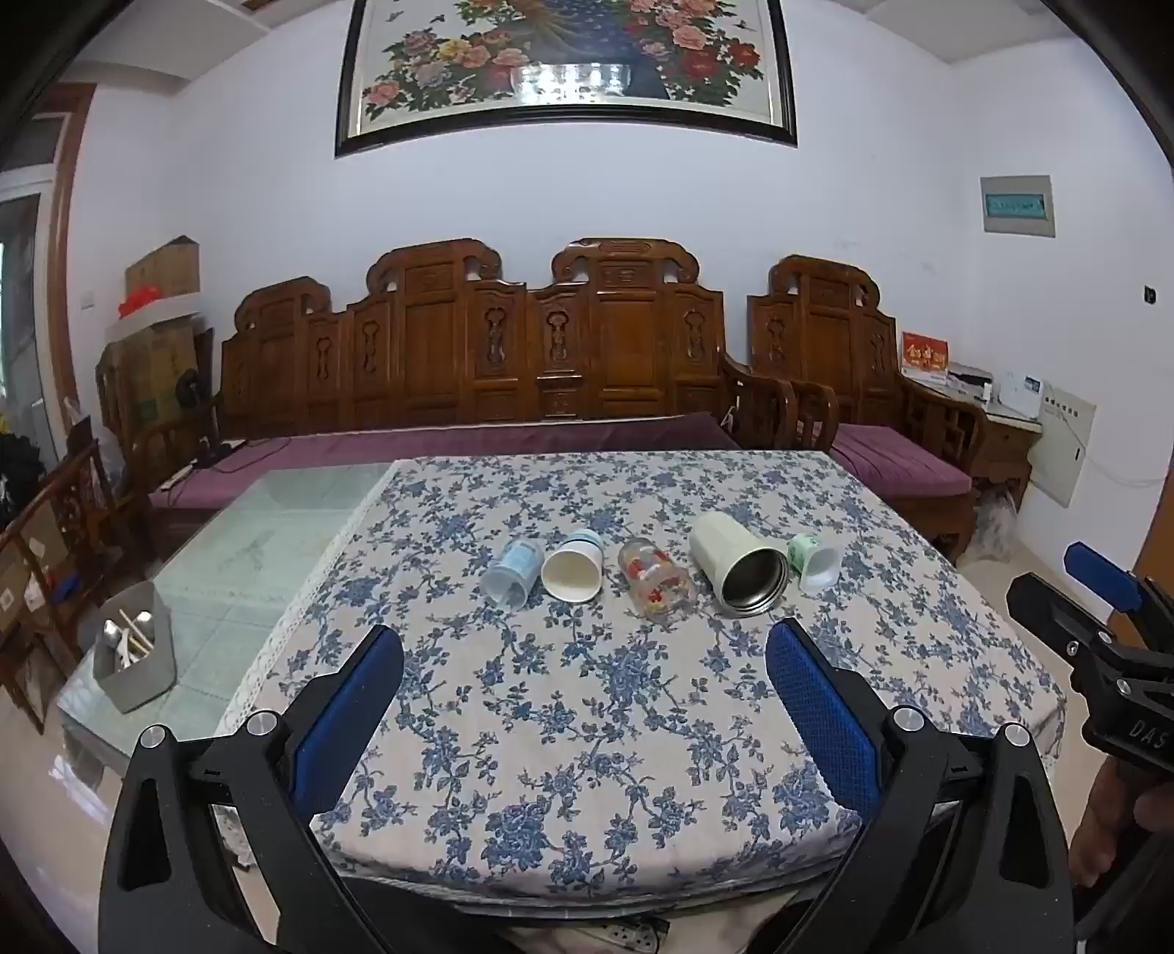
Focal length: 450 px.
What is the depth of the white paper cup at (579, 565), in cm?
52.6
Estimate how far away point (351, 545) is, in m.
0.633
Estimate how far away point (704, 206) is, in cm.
137.5
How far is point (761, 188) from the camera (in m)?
1.331
